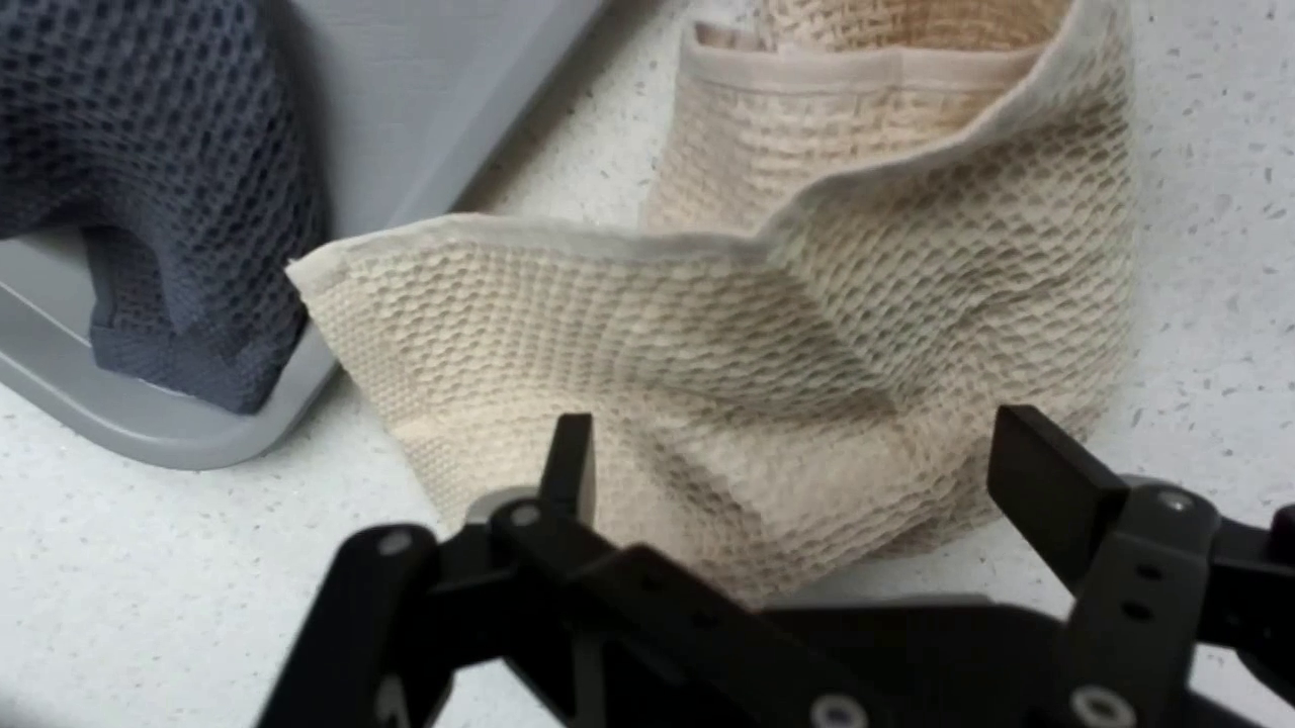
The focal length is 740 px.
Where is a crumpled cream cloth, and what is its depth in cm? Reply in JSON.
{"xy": [607, 323], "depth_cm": 17.1}
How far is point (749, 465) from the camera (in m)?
0.190
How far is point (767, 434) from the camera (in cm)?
18.9
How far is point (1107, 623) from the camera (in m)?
0.081
